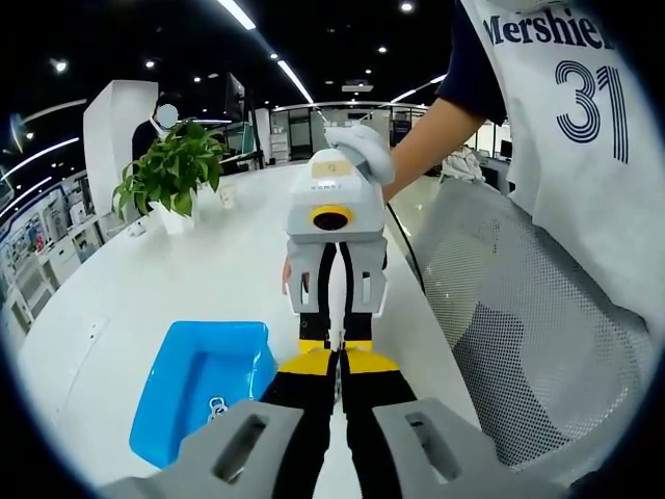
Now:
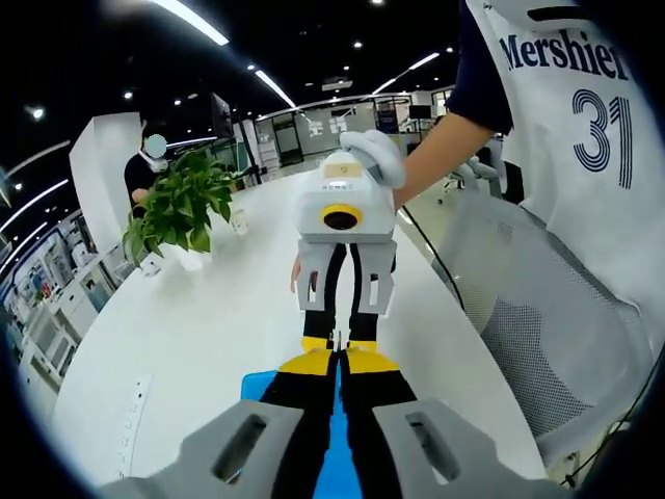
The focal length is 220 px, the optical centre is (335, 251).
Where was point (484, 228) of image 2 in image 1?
[465, 220]
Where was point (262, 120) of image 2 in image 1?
[278, 111]
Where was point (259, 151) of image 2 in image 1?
[270, 141]
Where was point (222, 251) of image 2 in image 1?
[207, 220]
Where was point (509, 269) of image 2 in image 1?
[488, 267]
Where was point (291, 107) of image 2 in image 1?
[309, 103]
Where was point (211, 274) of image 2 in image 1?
[191, 240]
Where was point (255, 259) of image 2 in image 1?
[232, 230]
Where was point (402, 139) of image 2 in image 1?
hidden
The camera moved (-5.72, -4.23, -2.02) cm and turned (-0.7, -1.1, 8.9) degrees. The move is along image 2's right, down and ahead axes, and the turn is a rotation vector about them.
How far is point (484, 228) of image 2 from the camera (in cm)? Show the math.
Same point in image 1: (465, 220)
Lens distortion: too large to triangulate
Depth by eye ~ 30.7 cm
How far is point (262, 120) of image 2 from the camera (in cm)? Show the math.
Same point in image 1: (278, 111)
Lens distortion: too large to triangulate
Depth by eye ~ 512.6 cm
